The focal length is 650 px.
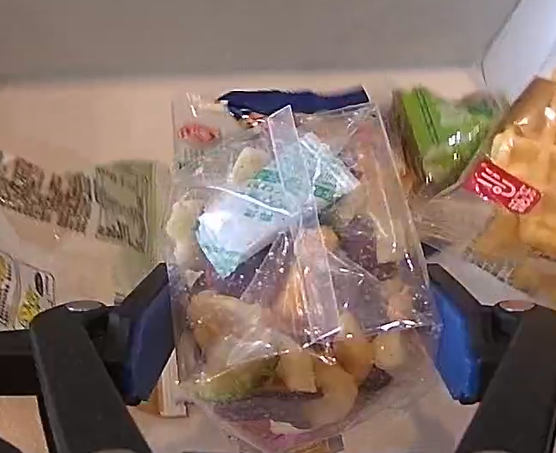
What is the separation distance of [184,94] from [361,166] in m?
0.165

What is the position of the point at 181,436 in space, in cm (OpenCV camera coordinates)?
(-3.7, 8.0, 23.5)

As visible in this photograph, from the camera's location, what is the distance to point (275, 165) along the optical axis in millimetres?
149

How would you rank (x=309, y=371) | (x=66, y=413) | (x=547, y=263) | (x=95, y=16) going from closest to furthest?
(x=66, y=413)
(x=309, y=371)
(x=547, y=263)
(x=95, y=16)

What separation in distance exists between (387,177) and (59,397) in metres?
0.095

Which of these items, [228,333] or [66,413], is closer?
[66,413]

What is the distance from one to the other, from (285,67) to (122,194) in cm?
10.8

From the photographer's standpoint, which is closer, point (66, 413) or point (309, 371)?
point (66, 413)

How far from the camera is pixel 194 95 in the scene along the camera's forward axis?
29.6cm

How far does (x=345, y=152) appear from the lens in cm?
15.2

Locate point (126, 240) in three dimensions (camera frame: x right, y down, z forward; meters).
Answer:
(-0.057, 0.006, 0.240)

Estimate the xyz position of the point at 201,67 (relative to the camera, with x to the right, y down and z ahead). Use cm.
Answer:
(-3.6, -7.4, 29.6)

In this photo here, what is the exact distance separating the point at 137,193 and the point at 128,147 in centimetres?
3.2

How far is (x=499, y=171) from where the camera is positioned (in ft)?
0.572

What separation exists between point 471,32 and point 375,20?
0.185 feet

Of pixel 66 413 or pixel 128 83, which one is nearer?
pixel 66 413

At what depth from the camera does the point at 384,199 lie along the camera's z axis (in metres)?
0.146

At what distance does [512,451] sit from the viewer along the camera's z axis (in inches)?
2.59

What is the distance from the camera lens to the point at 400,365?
5.19 inches

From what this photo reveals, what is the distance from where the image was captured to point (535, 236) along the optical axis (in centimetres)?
16.7

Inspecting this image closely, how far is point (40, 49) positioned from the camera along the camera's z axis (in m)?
0.262

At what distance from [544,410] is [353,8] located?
23.5 cm

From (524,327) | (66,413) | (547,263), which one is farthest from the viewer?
(547,263)
